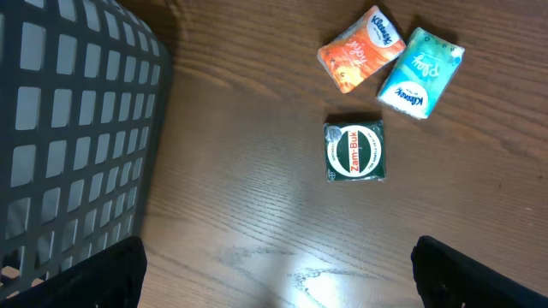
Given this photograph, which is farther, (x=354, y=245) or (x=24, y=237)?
(x=354, y=245)

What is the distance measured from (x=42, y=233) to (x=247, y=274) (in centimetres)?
23.6

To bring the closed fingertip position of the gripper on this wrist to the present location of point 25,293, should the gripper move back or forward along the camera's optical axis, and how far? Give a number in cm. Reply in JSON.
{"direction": "back", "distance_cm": 3.6}

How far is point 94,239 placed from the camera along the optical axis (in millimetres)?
265

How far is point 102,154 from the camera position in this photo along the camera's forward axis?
0.782ft

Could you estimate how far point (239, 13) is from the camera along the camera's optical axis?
319mm

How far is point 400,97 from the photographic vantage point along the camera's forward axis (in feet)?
0.907

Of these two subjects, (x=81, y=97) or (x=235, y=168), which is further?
(x=235, y=168)

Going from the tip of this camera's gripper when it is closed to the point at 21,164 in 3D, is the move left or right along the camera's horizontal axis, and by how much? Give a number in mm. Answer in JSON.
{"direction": "left", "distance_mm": 153}

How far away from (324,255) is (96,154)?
0.885 feet

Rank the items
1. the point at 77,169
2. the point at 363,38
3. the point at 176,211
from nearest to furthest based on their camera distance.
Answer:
the point at 77,169, the point at 363,38, the point at 176,211

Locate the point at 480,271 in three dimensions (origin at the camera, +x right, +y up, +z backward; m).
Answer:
(0.050, -0.029, -0.067)

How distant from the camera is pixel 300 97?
321mm

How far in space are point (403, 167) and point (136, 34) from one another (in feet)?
0.997

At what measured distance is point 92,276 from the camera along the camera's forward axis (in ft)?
0.230

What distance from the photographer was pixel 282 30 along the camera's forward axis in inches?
12.34

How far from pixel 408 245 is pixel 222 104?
27.7 centimetres

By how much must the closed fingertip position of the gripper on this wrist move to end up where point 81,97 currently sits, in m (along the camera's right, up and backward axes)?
(-0.139, 0.074, -0.103)

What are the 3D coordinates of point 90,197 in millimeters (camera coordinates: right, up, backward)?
(-162, -37, -240)

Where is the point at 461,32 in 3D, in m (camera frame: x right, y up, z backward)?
(0.191, 0.126, -0.283)

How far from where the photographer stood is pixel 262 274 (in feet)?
1.188

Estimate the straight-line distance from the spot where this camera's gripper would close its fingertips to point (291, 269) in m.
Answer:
0.284

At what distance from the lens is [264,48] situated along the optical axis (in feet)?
1.049

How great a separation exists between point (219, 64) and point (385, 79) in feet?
0.626

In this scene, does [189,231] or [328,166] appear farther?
[189,231]

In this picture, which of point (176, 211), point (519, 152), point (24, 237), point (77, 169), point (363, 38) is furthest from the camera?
point (176, 211)

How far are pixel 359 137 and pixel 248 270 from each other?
0.223 meters
